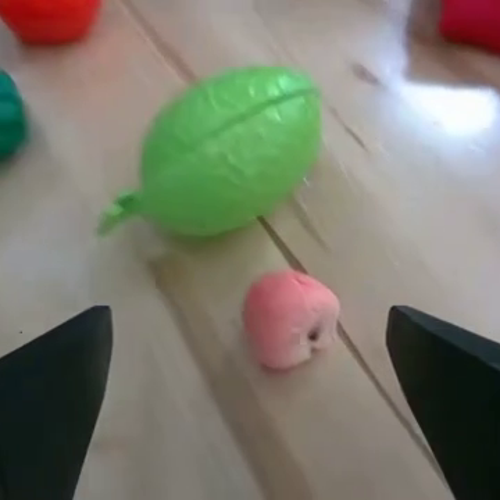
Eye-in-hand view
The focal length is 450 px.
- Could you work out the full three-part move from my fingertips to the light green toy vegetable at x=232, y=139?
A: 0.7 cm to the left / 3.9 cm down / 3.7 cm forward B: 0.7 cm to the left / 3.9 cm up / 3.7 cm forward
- B: 0.7 cm to the left / 3.9 cm up / 3.7 cm forward
